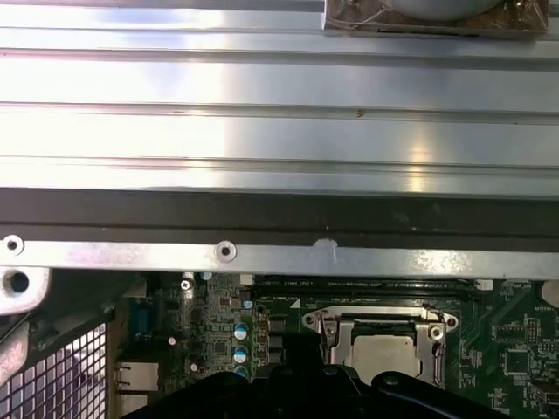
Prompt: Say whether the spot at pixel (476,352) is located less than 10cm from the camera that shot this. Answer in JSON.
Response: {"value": false}

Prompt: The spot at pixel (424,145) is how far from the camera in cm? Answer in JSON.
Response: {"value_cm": 25.4}

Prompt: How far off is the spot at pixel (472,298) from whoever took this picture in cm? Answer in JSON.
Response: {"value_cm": 22.0}

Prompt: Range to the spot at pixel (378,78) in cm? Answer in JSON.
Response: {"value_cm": 25.4}

